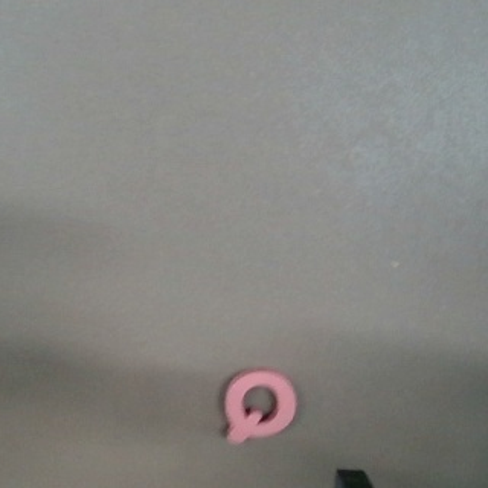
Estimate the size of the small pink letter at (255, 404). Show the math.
Real span ≈ 3.3 cm
Edges: (224, 408), (296, 401)
Span in pixels = √((296 - 224)² + (408 - 401)²) = 72 px
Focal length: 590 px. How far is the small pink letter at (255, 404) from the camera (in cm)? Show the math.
Depth = focal length × real span / span in pixels = 590 × 3.3 / 72 = 27.0 cm
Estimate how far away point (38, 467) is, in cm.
28.2
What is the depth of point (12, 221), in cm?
26.3
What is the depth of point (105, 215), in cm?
26.3
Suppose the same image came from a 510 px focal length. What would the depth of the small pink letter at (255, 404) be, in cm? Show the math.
Depth = focal length × real span / span in pixels = 510 × 3.3 / 72 = 23.4 cm
